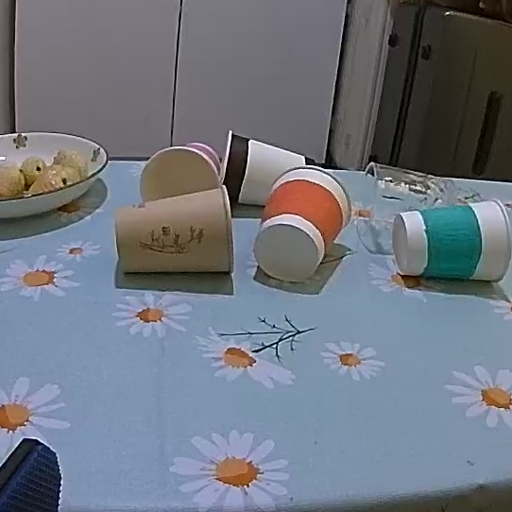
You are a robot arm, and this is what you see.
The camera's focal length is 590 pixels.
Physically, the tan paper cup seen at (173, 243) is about 8.7 cm in length.
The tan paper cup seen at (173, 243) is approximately 5.6 cm in width.
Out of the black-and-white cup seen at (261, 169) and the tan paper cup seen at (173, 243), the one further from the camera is the black-and-white cup.
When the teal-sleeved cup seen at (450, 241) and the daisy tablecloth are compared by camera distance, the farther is the teal-sleeved cup.
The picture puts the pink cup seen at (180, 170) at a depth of 51.2 cm.
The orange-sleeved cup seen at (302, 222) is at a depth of 44.8 cm.
